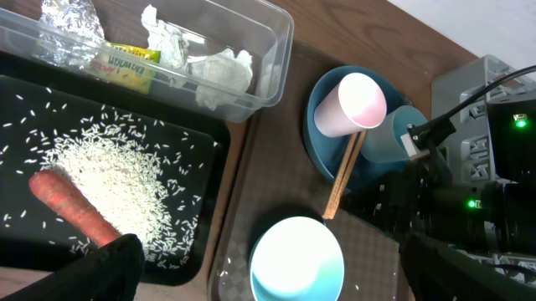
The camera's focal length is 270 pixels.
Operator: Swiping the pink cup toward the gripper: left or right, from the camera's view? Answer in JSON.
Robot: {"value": "left"}
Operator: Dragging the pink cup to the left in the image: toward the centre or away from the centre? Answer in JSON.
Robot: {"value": "toward the centre"}
